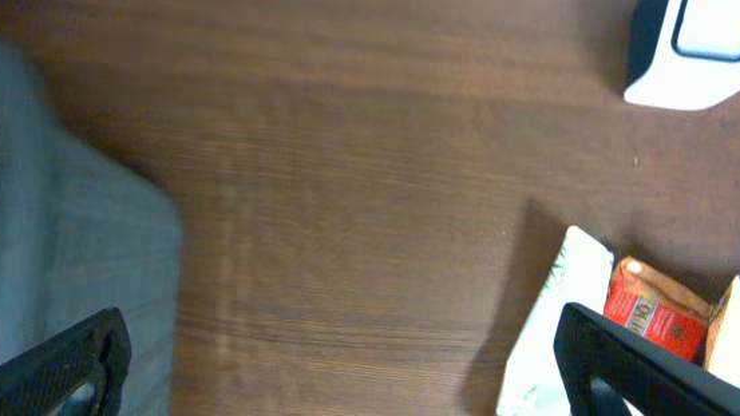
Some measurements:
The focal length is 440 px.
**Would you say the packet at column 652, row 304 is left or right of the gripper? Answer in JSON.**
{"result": "right"}

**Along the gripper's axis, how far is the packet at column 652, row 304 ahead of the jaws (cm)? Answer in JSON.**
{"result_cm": 23}

